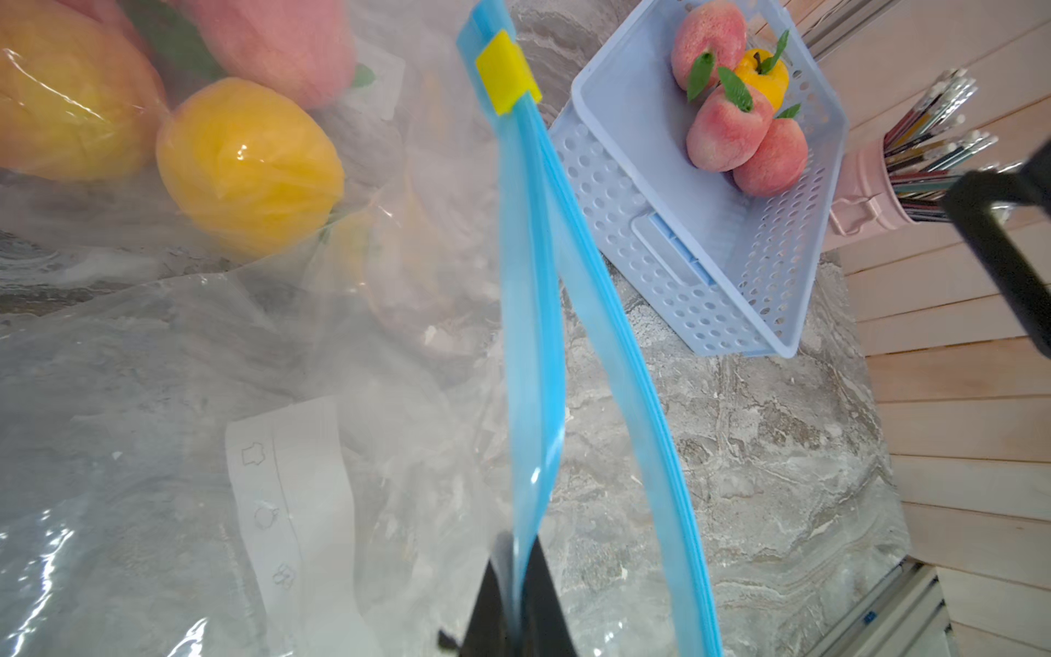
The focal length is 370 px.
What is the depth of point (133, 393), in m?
0.177
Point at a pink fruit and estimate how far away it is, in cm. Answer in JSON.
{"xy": [772, 172], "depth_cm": 38.1}
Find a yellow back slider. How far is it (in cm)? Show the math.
Location: (505, 74)
Edges: (482, 83), (527, 63)
Apparent size = √((527 − 482)² + (83 − 63)²) = 49 px
True size ≈ 1.1 cm
Distance from the camera = focal length × true size / apparent size = 370 × 1.1 / 49 = 8.3 cm
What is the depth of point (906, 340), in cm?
48.6
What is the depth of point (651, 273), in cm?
30.2
